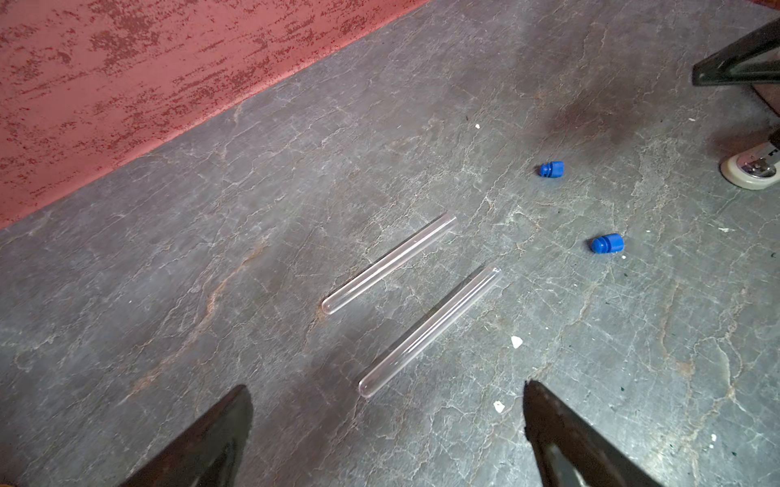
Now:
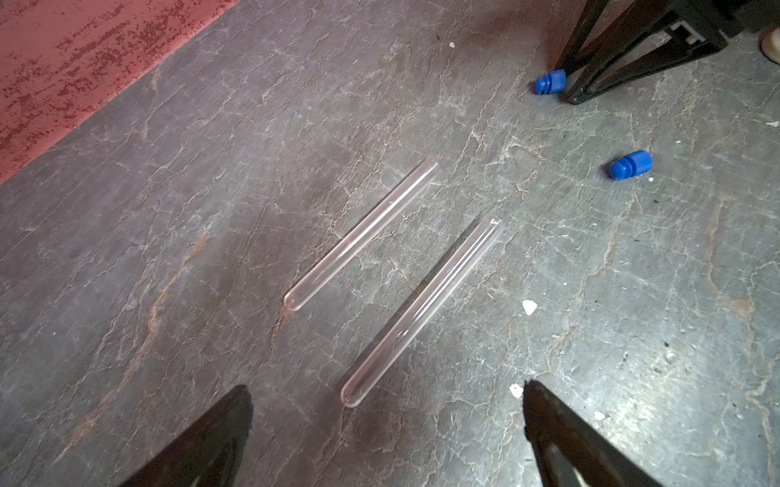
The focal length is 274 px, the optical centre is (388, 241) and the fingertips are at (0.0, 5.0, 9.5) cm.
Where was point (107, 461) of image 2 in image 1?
[160, 411]
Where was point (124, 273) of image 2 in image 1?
[193, 263]
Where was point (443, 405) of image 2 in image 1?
[439, 409]
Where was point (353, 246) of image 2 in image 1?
[381, 271]
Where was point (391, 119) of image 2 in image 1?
[422, 176]
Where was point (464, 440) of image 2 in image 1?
[452, 439]
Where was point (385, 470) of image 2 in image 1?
[386, 454]
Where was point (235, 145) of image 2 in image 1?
[295, 176]
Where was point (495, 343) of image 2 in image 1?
[486, 366]
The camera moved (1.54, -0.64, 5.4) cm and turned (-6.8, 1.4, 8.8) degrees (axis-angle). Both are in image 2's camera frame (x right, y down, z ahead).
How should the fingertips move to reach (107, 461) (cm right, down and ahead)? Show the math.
In image 1: (160, 411)
Lens distortion: small
Corrected for the turn = (160, 411) rotated by (6.8, -1.4, -8.8) degrees = (190, 402)
Disparity in x = 190 − 107 = 83 px
Pixels from centre = 190 − 388 = -198 px
Depth = (focal length × move right − pixels from centre × move ahead) / disparity = (274 × 1.54 − (-198) × 5.4) / 83 = (421.96 − (-1069.2)) / 83 = 1491.16 / 83 = 18.0 cm
Right of the camera ≈ -18.6 cm
Down from the camera ≈ 13.6 cm
Offset = (right, down, depth) − fingertips = (-18.6, 13.6, 18.0) − (0.0, 5.0, 9.5) = (-18.6, 8.6, 8.5) cm
Is that point where the fingertips would close? no
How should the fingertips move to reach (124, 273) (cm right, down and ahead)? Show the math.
In image 1: (193, 263)
Lens distortion: small
Corrected for the turn = (193, 263) rotated by (6.8, -1.4, -8.8) degrees = (188, 261)
Disparity in x = 188 − 124 = 64 px
Pixels from centre = 188 − 388 = -200 px
Depth = (focal length × move right − pixels from centre × move ahead) / disparity = (274 × 1.54 − (-200) × 5.4) / 64 = (421.96 − (-1080)) / 64 = 1501.96 / 64 = 23.5 cm
Right of the camera ≈ -22.8 cm
Down from the camera ≈ 2.6 cm
Offset = (right, down, depth) − fingertips = (-22.8, 2.6, 23.5) − (0.0, 5.0, 9.5) = (-22.8, -2.4, 14.0) cm
Is that point where the fingertips would close? no
